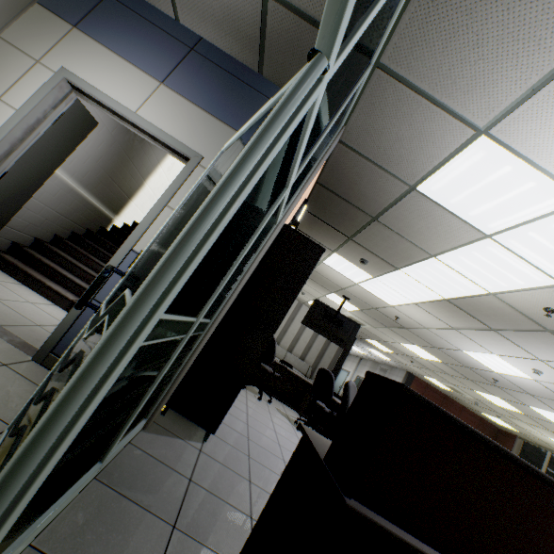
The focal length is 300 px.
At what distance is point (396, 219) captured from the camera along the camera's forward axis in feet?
12.9

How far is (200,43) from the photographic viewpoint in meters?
3.03

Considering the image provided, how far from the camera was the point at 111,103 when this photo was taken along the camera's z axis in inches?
110

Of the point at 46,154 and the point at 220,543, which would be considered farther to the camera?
the point at 46,154

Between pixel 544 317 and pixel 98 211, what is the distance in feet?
24.4

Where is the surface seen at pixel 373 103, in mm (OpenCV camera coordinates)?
(857, -1543, 2594)

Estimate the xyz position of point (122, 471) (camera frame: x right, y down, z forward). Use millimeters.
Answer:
(-902, 1139, 1839)

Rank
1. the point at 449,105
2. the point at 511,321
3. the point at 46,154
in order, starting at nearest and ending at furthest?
the point at 449,105, the point at 46,154, the point at 511,321

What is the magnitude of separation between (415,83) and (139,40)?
8.79 ft

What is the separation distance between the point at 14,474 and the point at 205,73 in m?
3.38

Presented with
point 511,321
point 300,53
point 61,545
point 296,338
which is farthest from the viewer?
point 296,338

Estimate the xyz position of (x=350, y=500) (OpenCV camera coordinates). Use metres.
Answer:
(0.25, 0.75, 1.04)

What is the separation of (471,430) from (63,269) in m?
5.30

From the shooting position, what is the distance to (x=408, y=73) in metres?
2.20

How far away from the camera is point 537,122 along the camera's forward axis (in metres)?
2.00

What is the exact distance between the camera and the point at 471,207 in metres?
3.03

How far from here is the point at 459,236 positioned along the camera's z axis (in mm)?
3544

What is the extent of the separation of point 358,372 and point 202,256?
20.0m

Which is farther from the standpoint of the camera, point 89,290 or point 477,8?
point 477,8

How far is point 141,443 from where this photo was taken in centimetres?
223

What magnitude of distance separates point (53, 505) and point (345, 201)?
13.4 ft

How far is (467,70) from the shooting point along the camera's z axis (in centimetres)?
196

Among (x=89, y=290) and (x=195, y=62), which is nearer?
(x=89, y=290)
